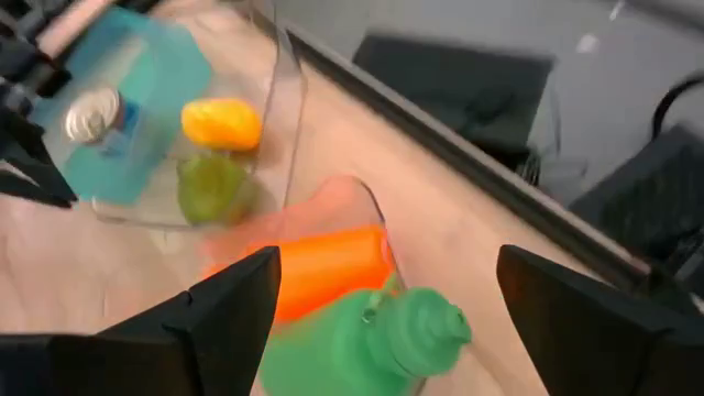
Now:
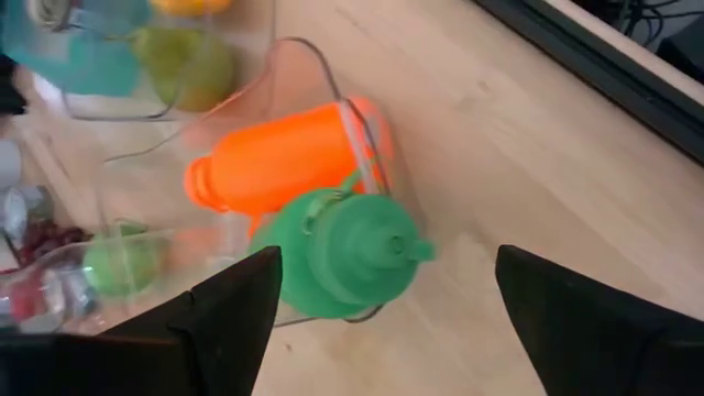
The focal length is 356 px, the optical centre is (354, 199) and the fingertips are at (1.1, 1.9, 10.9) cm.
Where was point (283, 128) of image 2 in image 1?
[315, 243]
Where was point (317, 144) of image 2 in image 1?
[354, 256]
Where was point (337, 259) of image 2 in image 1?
[414, 333]
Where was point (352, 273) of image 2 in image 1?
[426, 344]
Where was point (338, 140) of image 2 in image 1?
[373, 253]
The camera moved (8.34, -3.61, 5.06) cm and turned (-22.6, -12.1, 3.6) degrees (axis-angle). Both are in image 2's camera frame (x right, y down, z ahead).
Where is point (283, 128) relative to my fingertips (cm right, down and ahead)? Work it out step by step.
Match in image 1: (315, 243)
Lens distortion: small
Corrected for the turn = (315, 243) rotated by (22.6, 12.1, -3.6) degrees = (390, 99)
Disparity in x = 390 - 283 = 107 px
Pixels from centre = 390 - 354 = 36 px
Depth = (focal length * move right - pixels from centre * move ahead) / disparity = (356 * 8.34 - 36 * 5.06) / 107 = (2969.04 - 182.16) / 107 = 2786.88 / 107 = 26.0 cm
Right of the camera = (x - centre x) * depth / focal length = (283 - 354) * 26.0 / 356 = -5.2 cm
Down from the camera = (y - centre y) * depth / focal length = (128 - 199) * 26.0 / 356 = -5.2 cm
Offset = (right, down, depth) - fingertips = (-5.2, -5.2, 26.0) - (1.1, 1.9, 10.9) = (-6.3, -7.1, 15.1) cm
Between the fingers? no
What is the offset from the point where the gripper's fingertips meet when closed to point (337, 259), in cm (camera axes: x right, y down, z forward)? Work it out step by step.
Match in image 1: (414, 333)
Lens distortion: small
Corrected for the turn = (414, 333) rotated by (22.6, 12.1, -3.6) degrees = (494, 183)
Disparity in x = 494 - 337 = 157 px
Pixels from centre = 494 - 354 = 140 px
Depth = (focal length * move right - pixels from centre * move ahead) / disparity = (356 * 8.34 - 140 * 5.06) / 157 = (2969.04 - 708.4) / 157 = 2260.64 / 157 = 14.4 cm
Right of the camera = (x - centre x) * depth / focal length = (337 - 354) * 14.4 / 356 = -0.7 cm
Down from the camera = (y - centre y) * depth / focal length = (259 - 199) * 14.4 / 356 = 2.4 cm
Offset = (right, down, depth) - fingertips = (-0.7, 2.4, 14.4) - (1.1, 1.9, 10.9) = (-1.8, 0.5, 3.5) cm
Between the fingers? no
